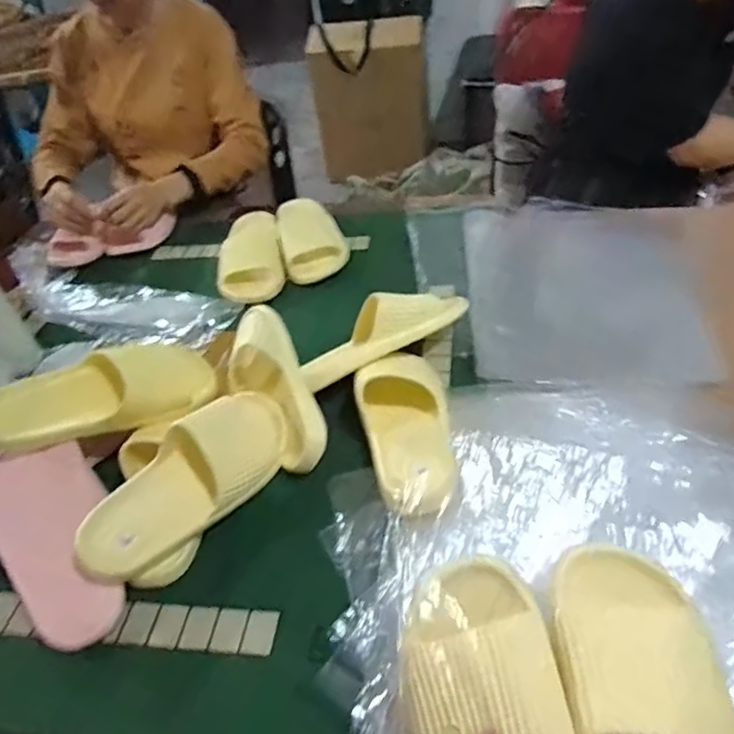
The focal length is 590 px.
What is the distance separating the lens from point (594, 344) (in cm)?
73.8

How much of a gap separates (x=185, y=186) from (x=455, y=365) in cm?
63.5

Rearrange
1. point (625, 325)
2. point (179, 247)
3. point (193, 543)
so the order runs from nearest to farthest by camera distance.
point (193, 543) < point (625, 325) < point (179, 247)

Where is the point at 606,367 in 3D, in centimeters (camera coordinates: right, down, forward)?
(29.7, 0.0, 71.8)

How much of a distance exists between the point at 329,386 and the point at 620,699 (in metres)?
0.444

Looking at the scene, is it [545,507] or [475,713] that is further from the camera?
[545,507]

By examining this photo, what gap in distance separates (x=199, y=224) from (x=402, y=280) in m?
0.459

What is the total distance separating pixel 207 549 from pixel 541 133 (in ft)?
3.581

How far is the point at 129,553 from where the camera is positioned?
56.1cm

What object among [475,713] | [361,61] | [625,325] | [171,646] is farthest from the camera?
[361,61]

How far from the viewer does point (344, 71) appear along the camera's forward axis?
2100mm

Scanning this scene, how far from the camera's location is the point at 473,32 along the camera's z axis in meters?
2.232

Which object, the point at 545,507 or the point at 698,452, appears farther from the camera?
the point at 698,452

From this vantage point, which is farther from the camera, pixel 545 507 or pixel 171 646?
pixel 171 646

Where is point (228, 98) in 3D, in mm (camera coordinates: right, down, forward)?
(-261, -507, 1136)

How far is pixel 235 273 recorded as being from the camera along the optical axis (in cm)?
91.5

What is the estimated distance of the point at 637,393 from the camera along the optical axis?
0.691m

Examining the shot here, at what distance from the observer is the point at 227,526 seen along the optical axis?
0.613m

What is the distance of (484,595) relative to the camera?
42.7cm

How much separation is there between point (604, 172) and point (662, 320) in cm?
47.7

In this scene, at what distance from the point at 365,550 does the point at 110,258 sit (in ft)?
2.448

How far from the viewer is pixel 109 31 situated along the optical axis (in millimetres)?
1107

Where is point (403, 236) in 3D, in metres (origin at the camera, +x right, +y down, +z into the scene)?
(0.061, -0.216, 0.980)
